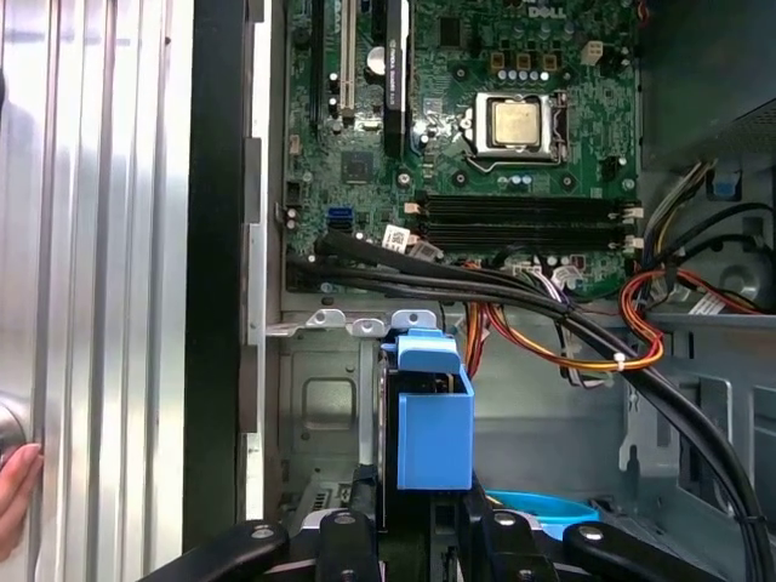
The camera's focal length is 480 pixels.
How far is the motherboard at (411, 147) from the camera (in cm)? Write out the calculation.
Real size: about 24.3 cm
Opposite edges: (287, 147), (635, 147)
Size in the image = 635 - 287 = 348 px
Depth = focal length * real size / size in the image = 480 * 24.3 / 348 = 33.5 cm
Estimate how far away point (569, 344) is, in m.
0.279
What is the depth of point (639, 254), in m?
0.326
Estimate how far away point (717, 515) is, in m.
0.256
